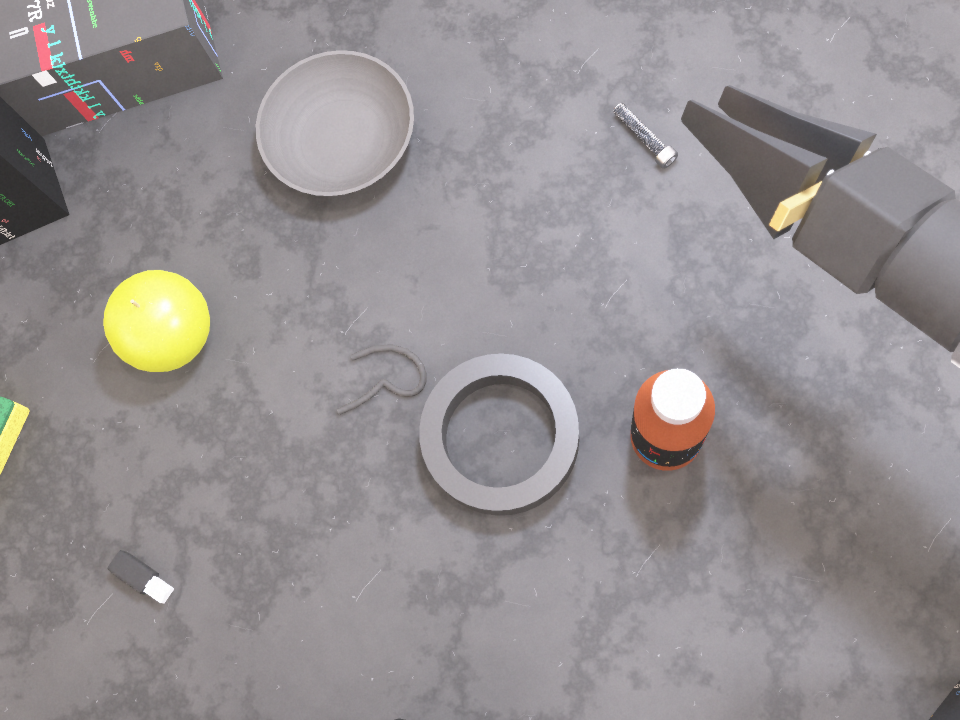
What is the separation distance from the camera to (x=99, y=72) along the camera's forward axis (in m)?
0.787

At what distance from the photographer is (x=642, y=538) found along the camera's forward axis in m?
0.708

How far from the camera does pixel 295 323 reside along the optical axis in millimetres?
775

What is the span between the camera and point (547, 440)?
0.733m

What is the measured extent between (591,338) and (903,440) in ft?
0.708

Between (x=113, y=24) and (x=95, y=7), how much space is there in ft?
0.069

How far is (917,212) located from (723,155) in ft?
0.328

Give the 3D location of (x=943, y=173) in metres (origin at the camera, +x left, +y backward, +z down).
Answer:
(-0.325, -0.755, -0.131)

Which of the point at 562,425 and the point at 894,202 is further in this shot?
the point at 562,425

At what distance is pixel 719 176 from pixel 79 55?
1.524 feet

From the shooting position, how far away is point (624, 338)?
0.747 m

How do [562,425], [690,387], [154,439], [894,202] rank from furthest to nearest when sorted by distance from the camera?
[154,439] → [562,425] → [690,387] → [894,202]

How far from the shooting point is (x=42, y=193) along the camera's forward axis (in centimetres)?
77.9

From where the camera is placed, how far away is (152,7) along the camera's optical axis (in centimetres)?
77.2

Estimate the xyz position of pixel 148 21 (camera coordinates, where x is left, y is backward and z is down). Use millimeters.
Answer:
(236, -769, -241)

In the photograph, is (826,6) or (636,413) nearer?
(636,413)

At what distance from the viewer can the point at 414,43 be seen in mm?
828
